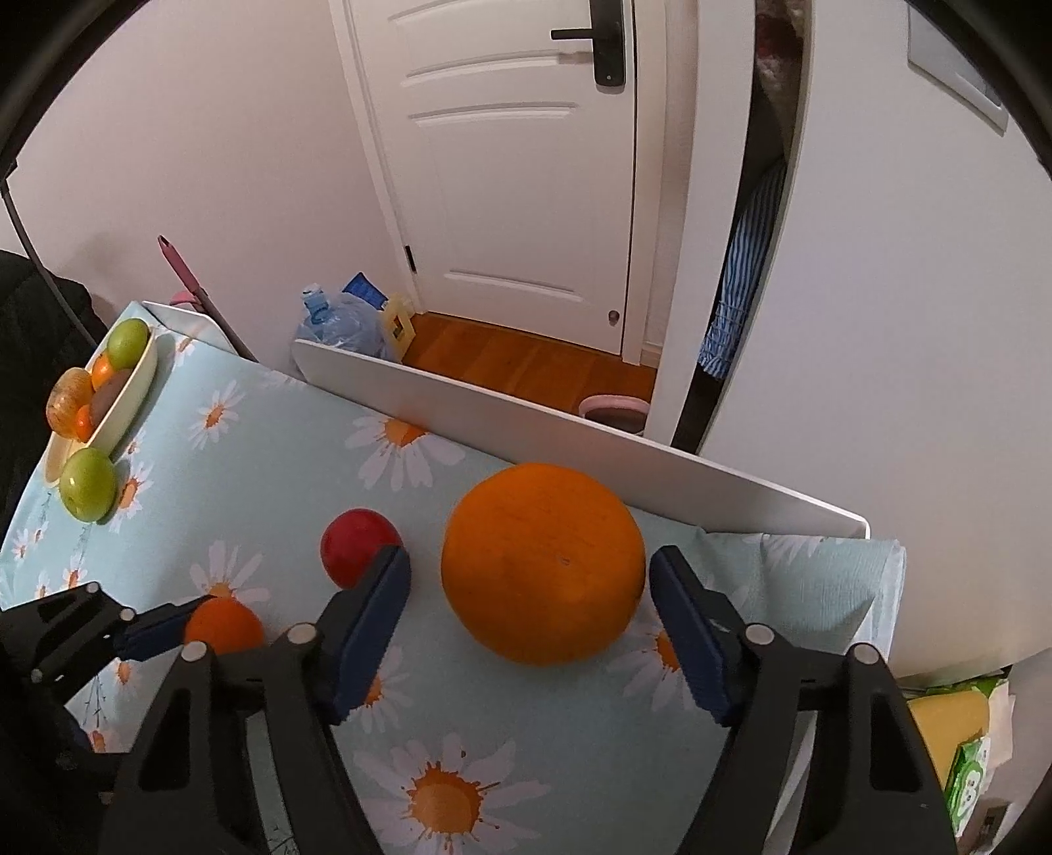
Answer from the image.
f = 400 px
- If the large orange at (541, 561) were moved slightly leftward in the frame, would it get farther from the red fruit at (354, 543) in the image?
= no
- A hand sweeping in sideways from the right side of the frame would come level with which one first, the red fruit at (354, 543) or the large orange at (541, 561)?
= the large orange
